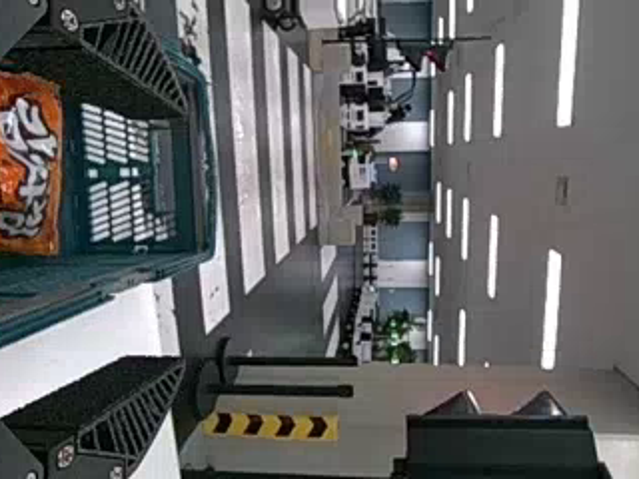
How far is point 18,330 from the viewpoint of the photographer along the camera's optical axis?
23.4cm

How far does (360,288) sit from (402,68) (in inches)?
230.70

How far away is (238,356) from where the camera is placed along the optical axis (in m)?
2.966

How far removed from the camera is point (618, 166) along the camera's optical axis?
2.859m

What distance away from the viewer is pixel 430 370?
306.6 centimetres

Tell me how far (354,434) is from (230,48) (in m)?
2.668

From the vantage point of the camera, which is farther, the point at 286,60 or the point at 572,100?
the point at 286,60

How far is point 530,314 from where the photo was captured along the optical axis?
4.677 metres

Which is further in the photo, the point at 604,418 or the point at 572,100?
the point at 572,100

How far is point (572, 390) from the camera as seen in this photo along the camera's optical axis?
2.666 meters

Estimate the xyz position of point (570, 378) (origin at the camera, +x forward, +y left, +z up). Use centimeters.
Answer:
(281.4, -169.3, -93.9)

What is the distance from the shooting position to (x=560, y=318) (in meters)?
3.858

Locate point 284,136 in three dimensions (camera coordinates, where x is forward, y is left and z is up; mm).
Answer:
(4580, 360, 1084)

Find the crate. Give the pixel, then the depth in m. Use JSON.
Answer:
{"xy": [196, 158], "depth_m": 0.472}

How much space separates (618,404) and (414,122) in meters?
9.713

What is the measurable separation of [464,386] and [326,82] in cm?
558.9

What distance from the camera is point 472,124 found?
300.59 inches

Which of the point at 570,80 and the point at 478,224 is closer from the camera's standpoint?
the point at 570,80
